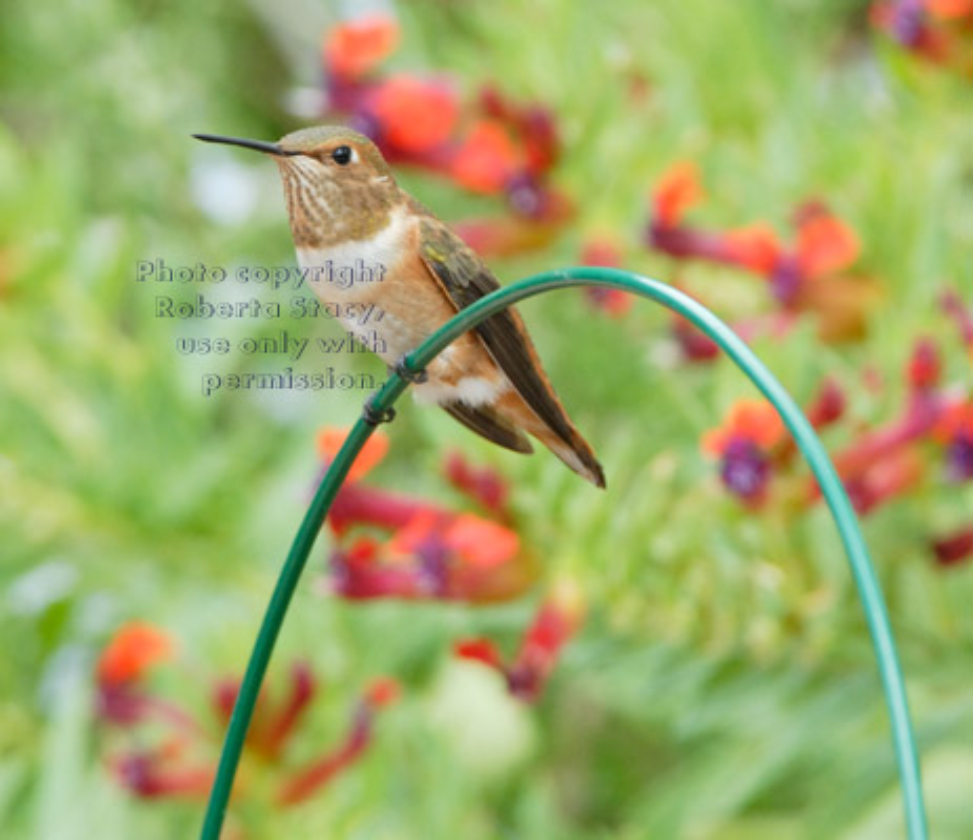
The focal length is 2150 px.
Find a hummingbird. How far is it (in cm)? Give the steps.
Location: (417, 290)
Edges: (282, 139), (593, 484)
Apparent size = sqrt((593 - 282)^2 + (484 - 139)^2) = 464 px
Real size ≈ 7.4 cm
Depth = focal length * real size / apparent size = 2150 * 7.4 / 464 = 34.3 cm
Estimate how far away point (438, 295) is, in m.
0.347
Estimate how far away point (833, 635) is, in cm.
51.1
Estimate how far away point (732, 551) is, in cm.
50.2
